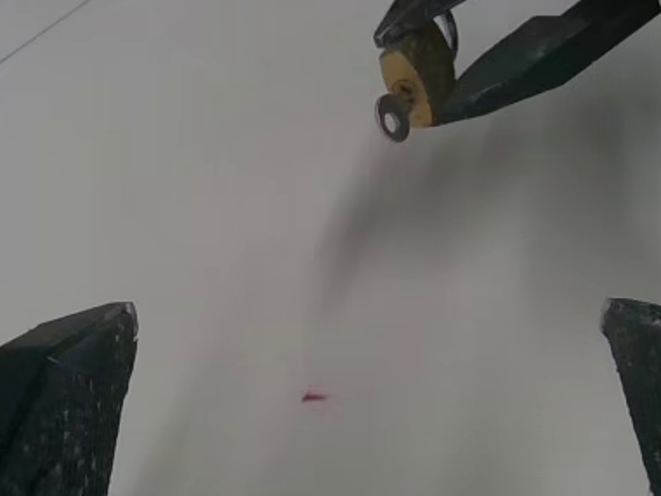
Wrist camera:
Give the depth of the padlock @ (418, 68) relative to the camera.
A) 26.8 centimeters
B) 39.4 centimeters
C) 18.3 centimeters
C) 18.3 centimeters
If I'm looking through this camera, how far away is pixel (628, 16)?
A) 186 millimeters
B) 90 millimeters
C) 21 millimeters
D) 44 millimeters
A) 186 millimeters
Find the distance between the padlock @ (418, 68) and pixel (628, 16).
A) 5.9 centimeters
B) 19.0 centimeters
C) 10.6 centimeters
A) 5.9 centimeters
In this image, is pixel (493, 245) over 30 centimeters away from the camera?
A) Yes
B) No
B) No
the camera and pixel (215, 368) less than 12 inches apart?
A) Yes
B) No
A) Yes
